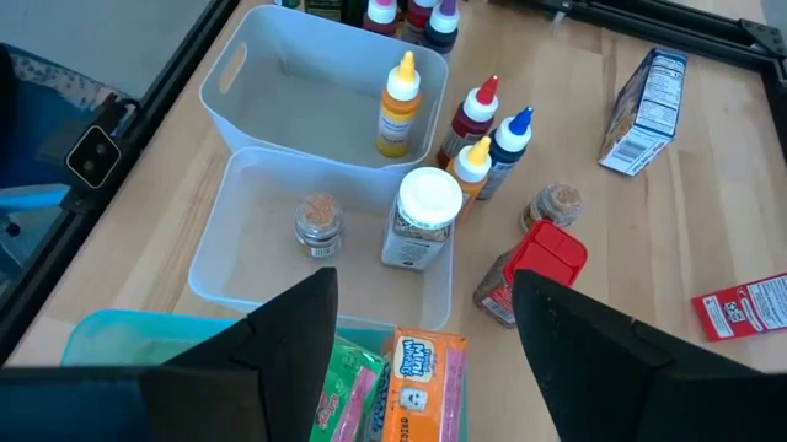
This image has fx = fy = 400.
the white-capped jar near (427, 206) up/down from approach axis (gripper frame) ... Down: 1.3 inches.
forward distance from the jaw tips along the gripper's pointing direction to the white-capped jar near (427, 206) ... 6.4 inches.
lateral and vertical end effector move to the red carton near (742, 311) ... Right: 11.4 inches, then down: 5.5 inches.
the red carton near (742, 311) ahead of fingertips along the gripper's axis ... 7.7 inches.
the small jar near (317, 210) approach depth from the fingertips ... 7.8 inches.
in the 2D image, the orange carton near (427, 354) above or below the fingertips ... Below.
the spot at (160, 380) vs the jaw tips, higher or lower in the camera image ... Lower.
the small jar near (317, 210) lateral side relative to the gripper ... Left.
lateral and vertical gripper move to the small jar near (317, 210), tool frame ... Left: 2.7 inches, then down: 1.9 inches.
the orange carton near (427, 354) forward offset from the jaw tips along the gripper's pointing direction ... 2.9 inches.
